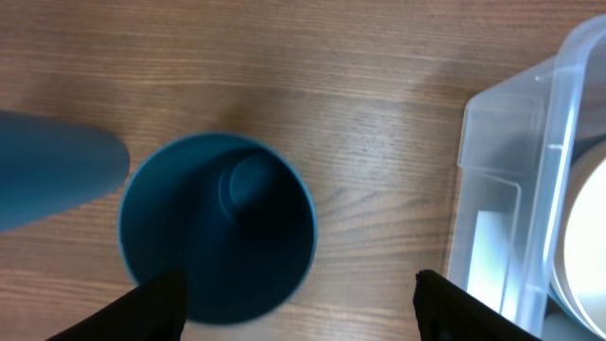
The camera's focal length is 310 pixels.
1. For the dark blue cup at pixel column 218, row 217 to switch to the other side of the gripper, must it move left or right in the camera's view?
Right.
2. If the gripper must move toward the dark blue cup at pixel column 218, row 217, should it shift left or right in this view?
Left.
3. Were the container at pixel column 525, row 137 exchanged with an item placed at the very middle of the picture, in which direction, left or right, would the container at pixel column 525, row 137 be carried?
Left.
